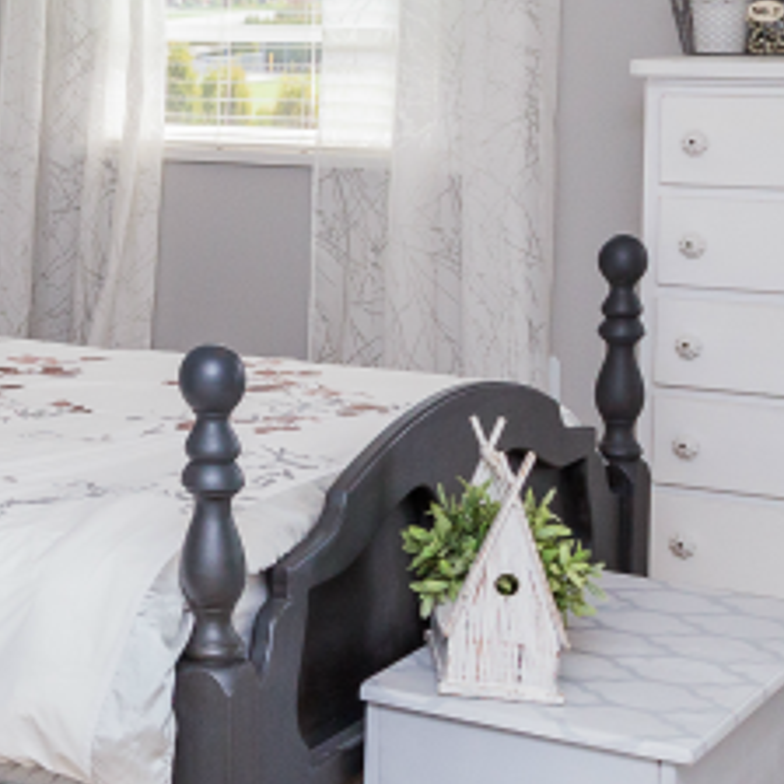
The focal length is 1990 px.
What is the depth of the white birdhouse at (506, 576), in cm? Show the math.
Edge pixels: (499, 419), (473, 697)
Physical size ≈ 33.7 cm
Apparent size = √((499 - 473)² + (697 - 419)²) = 279 px
Depth = focal length · physical size / apparent size = 1990 · 33.7 / 279 = 240.4 cm
